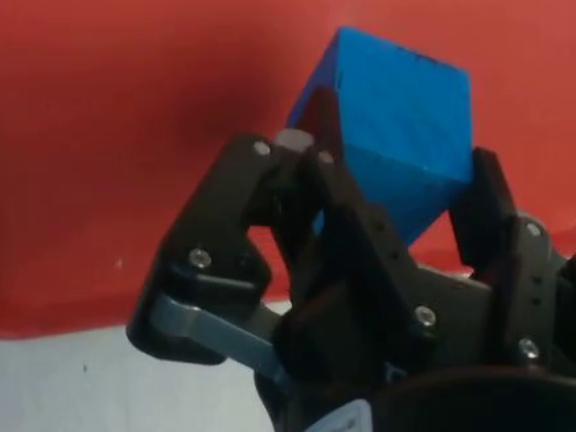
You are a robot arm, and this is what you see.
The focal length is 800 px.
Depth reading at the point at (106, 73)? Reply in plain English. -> 33.3 centimeters or so.
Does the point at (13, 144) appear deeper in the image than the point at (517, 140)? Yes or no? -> No
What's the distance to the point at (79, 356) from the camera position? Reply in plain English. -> 39.6 centimeters, roughly.
